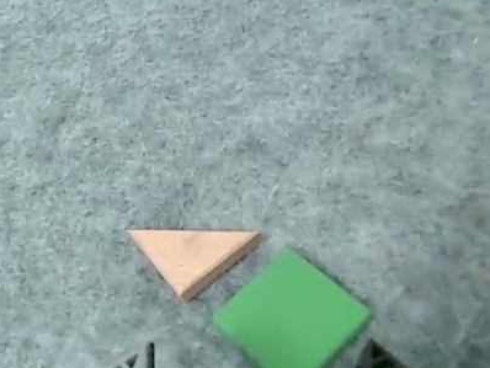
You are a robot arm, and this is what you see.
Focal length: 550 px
1. Which way would you flick the green square, left or right from the camera's view, to shrink its gap to the tan triangle? Answer in JSON.
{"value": "left"}
2. If the robot finishes with the green square and moves on to the tan triangle, is its sideways motion in the image to the right or left? Answer in JSON.
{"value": "left"}
